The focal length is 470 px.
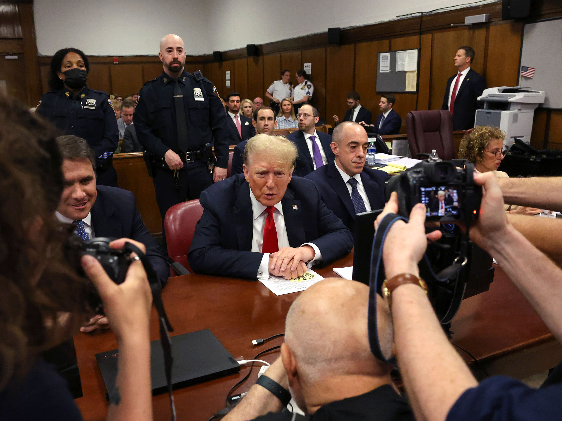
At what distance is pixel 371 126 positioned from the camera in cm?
706

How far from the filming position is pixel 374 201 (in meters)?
3.38

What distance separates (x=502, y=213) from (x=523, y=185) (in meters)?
0.47

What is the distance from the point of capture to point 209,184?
421 cm

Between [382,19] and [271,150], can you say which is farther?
[382,19]

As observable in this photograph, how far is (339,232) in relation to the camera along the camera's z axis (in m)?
2.34

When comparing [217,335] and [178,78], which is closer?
[217,335]

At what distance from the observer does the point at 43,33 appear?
1055cm

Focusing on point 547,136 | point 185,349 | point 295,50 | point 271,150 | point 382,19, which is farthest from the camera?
point 295,50

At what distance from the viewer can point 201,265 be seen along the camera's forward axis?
6.85ft

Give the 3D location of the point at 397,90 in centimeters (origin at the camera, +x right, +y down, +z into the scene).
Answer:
(193, -198, 782)

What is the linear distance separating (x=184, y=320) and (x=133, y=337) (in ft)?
2.76

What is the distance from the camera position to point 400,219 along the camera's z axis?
918mm

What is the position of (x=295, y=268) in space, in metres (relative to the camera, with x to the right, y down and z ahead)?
(0.06, 0.24, 1.98)

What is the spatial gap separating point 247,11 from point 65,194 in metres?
10.1

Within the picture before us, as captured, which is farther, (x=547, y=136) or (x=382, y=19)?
(x=382, y=19)

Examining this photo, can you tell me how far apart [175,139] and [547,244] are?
334 centimetres

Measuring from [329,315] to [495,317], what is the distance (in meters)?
0.98

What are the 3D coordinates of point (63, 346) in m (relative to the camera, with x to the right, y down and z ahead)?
(-0.44, 0.28, 0.96)

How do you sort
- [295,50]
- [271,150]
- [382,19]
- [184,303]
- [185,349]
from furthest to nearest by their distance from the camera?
[295,50], [382,19], [271,150], [184,303], [185,349]

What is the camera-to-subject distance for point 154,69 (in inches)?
473

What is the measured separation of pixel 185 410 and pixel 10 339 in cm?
67

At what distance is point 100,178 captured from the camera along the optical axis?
13.7 feet
